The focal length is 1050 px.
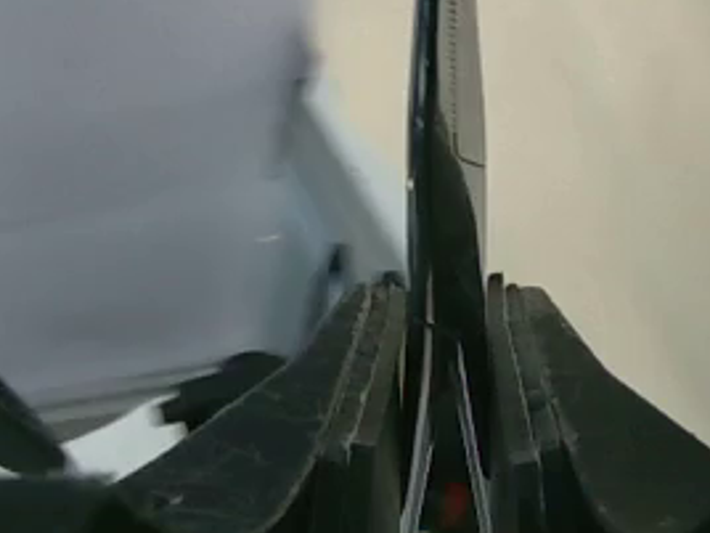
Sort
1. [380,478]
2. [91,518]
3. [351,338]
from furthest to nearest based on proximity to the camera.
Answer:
[351,338] > [380,478] > [91,518]

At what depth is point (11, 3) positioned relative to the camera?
0.652 metres

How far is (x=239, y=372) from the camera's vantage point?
0.528m

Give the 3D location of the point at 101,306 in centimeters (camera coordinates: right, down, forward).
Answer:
(-19.6, 2.9, 84.4)

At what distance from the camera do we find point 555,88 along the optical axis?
1.491 feet

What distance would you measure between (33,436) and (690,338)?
0.260 metres

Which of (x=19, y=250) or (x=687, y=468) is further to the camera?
(x=19, y=250)

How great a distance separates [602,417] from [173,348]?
830 mm

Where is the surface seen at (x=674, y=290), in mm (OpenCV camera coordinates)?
(123, 9, 396)

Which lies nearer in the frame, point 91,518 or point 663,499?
point 91,518

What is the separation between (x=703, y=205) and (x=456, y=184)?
267 mm

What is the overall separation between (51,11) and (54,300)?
0.248 m

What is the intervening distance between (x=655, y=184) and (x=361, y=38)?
0.287 metres

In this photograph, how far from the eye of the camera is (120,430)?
51.3cm

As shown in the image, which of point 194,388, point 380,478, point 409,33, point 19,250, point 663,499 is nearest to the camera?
point 663,499

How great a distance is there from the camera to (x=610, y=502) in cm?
7.0

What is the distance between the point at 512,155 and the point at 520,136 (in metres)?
0.011

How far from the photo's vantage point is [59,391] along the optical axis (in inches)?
34.69

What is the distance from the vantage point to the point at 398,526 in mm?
120

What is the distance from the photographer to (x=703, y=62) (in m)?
0.366

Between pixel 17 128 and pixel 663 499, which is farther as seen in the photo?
pixel 17 128

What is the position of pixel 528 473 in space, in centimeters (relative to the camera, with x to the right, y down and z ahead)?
(1.4, 1.6, 8.2)

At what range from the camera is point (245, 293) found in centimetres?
88.4
